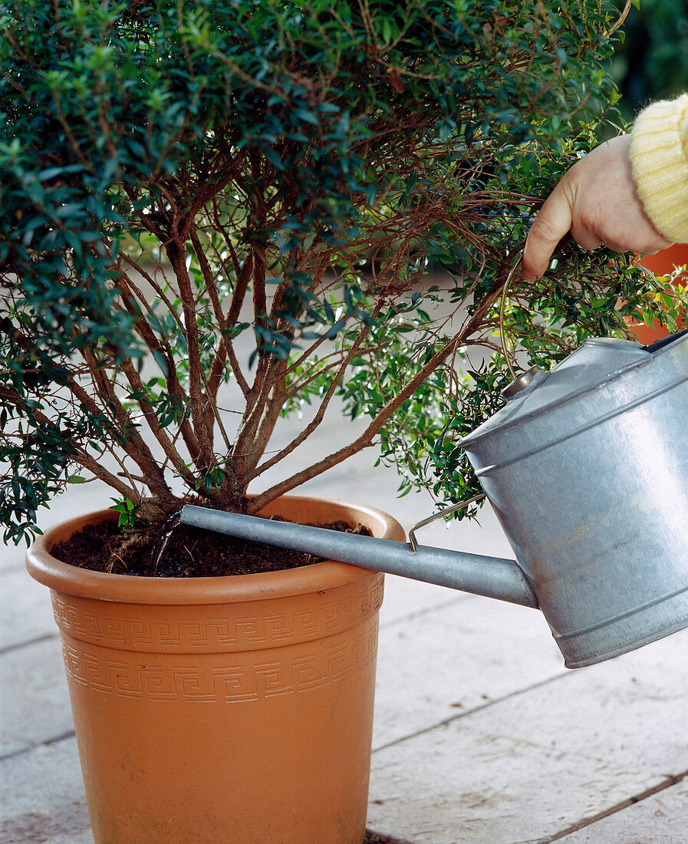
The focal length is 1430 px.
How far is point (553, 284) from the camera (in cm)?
137.7
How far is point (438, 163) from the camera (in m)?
1.301
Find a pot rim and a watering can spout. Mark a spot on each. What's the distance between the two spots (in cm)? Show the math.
Pot rim: pixel (199, 587), depth ≈ 126.2 cm
Watering can spout: pixel (377, 555), depth ≈ 130.6 cm
Gap across the image ≈ 16.1 cm
Depth gap = 130.6 - 126.2 = 4.4 cm
Distance = √(gap across the image² + depth gap²) = √(16.1² + 4.4²) = 16.7 cm
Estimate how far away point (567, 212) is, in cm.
125.2
